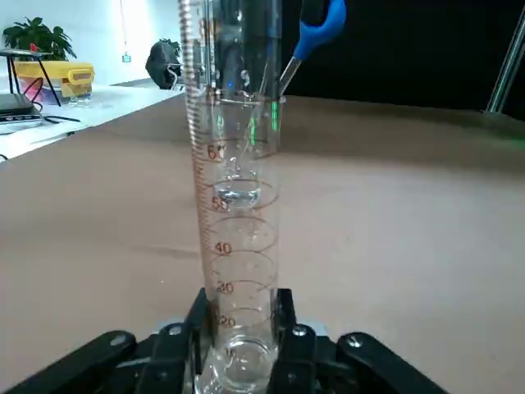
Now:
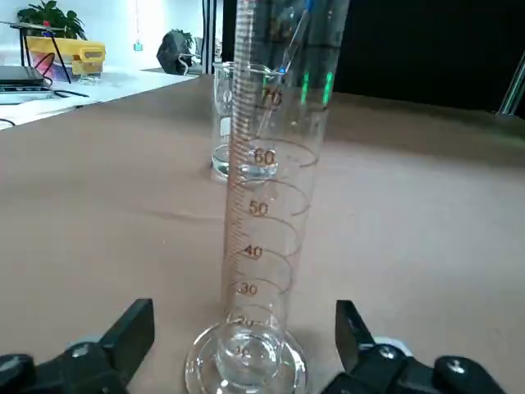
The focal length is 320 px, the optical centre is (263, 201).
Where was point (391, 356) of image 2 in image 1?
on the gripper
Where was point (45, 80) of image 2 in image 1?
[35, 106]
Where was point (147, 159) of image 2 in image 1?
[141, 189]
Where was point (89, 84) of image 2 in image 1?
[80, 106]
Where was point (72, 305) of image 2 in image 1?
hidden
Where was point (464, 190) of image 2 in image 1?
[457, 201]
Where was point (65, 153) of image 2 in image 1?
[59, 188]
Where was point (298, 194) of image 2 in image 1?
moved
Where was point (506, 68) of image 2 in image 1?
[491, 67]
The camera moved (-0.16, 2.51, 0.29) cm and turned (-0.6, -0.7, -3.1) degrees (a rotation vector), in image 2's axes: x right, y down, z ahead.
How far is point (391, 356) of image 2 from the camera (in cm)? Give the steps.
In image 1: it moves with the camera, so can't triangulate
Depth ≈ 9.4 cm
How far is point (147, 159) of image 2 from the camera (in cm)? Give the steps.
In image 1: (141, 189)
Lens distortion: small
With the camera's turn undone = (141, 189) rotated by (0.6, 0.7, 3.1) degrees = (146, 179)
Disparity in y = 179 - 159 = 20 px
Pixels from centre = 179 - 201 = -22 px
Depth = (focal length × move down - pixels from centre × move ahead) / disparity = (320 × 2.51 - (-22) × 0.29) / 20 = (803.2 - (-6.38)) / 20 = 809.58 / 20 = 40.5 cm
